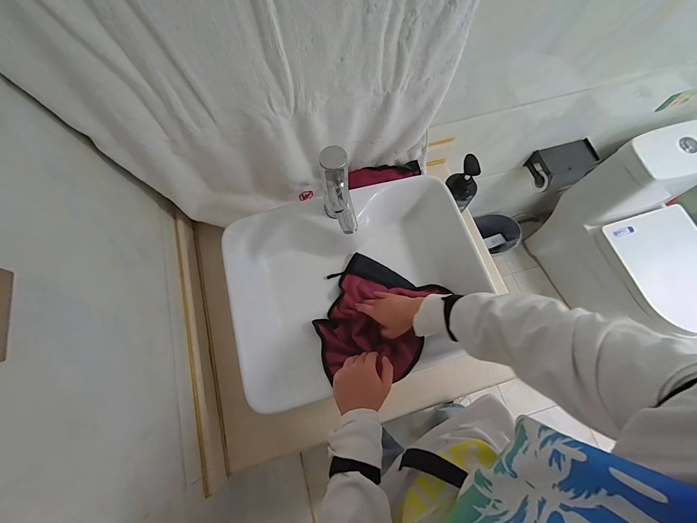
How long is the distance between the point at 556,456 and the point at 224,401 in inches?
22.92

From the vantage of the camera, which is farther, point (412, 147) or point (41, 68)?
point (412, 147)

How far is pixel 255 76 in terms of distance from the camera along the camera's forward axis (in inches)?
16.67

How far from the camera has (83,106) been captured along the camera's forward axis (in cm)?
39.3

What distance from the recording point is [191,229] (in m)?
0.701

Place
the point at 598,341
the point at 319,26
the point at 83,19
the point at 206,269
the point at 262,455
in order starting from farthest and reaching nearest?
the point at 206,269 → the point at 262,455 → the point at 319,26 → the point at 83,19 → the point at 598,341

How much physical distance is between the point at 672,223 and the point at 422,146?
111.2 cm

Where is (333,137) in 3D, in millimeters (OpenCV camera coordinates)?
(-28, -242, 579)

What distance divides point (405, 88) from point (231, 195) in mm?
422

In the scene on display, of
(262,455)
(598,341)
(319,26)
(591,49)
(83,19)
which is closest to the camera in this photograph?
(598,341)

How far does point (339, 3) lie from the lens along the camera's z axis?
370 mm

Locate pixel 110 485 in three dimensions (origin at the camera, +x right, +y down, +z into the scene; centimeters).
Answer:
(-26.4, 24.9, 32.9)

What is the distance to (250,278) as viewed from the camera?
584mm

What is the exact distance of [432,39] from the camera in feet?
1.465

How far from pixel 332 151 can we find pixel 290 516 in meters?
0.939

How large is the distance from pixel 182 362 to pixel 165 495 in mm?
199

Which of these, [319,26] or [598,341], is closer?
[598,341]

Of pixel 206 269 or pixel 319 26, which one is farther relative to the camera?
pixel 206 269

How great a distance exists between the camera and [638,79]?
94.0cm

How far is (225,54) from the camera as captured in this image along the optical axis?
38.4 cm

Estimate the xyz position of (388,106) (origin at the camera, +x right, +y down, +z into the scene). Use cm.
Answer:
(7.5, -28.6, 54.7)

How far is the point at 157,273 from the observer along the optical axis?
546mm

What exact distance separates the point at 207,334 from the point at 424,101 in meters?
0.650
